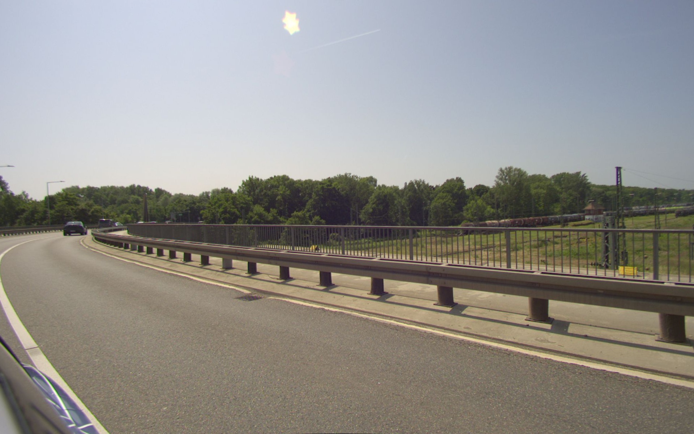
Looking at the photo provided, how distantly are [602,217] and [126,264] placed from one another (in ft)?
68.3

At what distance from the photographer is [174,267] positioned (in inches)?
443

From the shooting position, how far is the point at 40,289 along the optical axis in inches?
322

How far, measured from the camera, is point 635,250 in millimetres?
6162

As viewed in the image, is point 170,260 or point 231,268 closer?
point 231,268

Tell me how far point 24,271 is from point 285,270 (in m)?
8.74

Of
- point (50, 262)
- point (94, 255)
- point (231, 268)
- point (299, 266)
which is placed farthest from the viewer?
point (94, 255)

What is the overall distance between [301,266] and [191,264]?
5.91m

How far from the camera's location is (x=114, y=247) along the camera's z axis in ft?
64.6

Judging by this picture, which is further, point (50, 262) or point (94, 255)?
point (94, 255)

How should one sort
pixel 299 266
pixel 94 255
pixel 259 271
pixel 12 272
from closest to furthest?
1. pixel 299 266
2. pixel 259 271
3. pixel 12 272
4. pixel 94 255

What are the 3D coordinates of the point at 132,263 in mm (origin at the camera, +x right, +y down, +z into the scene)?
(-7601, 1687, 13089)

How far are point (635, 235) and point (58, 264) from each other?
17.1m

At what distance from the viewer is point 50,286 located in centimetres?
867

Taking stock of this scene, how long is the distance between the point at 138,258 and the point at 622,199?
187ft

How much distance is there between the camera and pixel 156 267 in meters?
11.6

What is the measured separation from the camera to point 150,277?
989 cm

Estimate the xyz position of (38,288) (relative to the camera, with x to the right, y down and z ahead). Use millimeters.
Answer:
(-6954, 1625, 8265)

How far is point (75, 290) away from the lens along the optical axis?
8023 mm

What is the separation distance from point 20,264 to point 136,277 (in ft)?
24.3

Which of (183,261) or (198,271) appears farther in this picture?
(183,261)

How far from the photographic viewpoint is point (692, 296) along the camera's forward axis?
3613 mm

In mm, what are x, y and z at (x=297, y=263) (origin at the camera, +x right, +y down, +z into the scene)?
(-905, 951, 7406)
